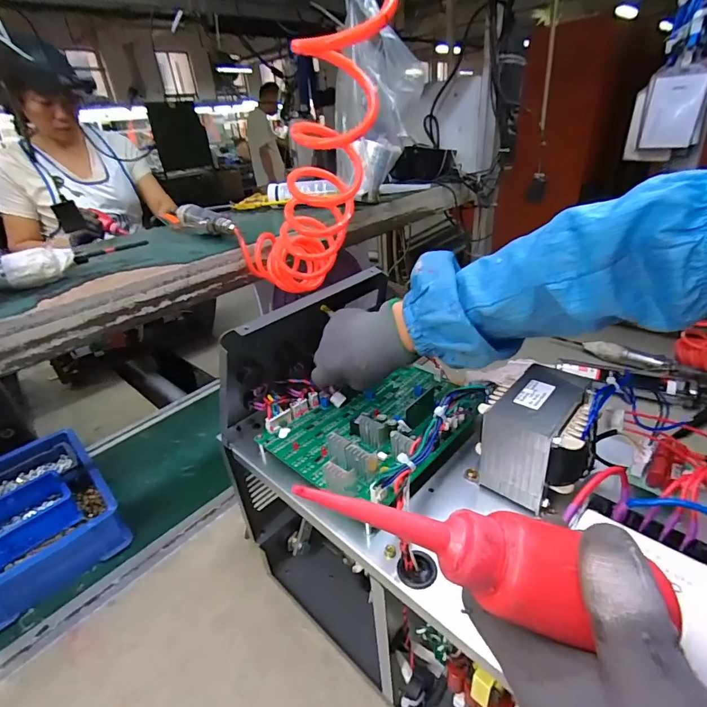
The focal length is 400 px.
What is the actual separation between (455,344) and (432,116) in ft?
2.89

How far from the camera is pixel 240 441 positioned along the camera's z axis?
449mm

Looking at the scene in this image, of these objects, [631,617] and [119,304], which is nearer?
[631,617]

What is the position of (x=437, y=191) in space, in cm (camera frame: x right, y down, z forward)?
(19.3, -37.2, 92.8)

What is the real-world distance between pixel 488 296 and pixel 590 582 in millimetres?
226

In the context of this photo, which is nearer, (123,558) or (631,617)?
(631,617)

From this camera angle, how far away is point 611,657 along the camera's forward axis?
5.64 inches

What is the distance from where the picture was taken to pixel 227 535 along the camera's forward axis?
2.037 ft

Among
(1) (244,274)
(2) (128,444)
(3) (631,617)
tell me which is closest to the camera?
(3) (631,617)

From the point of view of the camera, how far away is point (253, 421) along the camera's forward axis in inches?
18.66

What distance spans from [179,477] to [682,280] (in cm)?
77.9

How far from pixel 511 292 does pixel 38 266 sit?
1.798ft

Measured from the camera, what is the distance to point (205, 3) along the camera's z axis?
77.8cm

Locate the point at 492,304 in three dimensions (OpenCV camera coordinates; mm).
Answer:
(115, -41, 332)

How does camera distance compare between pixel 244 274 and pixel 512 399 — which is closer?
pixel 512 399

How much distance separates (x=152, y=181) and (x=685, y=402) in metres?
1.65

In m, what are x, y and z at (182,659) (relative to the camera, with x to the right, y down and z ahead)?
(-0.208, 0.373, 0.491)

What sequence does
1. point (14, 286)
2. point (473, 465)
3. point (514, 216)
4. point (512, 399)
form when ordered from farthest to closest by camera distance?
point (514, 216) > point (14, 286) > point (473, 465) > point (512, 399)

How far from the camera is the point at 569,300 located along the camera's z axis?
0.996 ft

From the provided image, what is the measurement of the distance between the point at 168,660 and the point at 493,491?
45.1 centimetres

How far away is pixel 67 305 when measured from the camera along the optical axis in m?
0.46

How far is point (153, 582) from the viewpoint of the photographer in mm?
571

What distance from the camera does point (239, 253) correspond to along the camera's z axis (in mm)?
594
